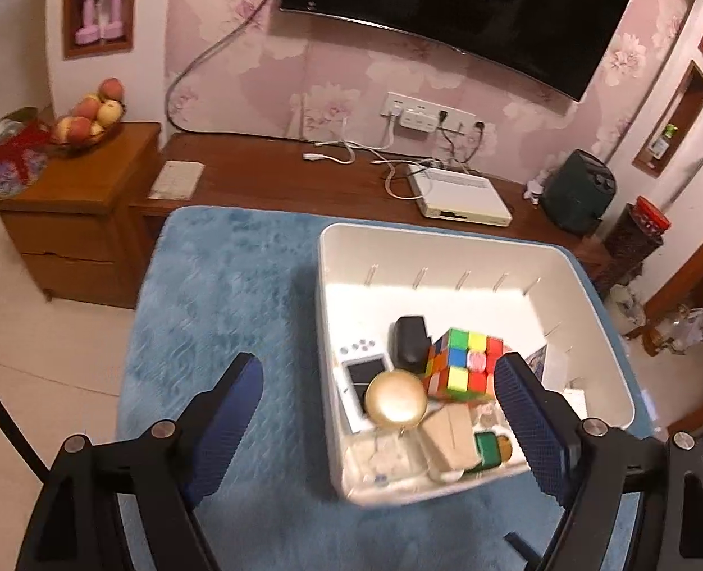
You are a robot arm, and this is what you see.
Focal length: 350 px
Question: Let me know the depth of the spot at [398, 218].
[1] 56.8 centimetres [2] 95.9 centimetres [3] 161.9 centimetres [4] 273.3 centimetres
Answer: 2

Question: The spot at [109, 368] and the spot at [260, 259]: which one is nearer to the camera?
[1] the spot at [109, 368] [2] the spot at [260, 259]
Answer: 2

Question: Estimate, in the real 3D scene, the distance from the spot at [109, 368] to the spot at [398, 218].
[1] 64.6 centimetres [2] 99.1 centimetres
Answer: 2

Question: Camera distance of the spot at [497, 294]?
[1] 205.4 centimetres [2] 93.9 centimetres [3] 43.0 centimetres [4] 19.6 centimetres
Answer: 3

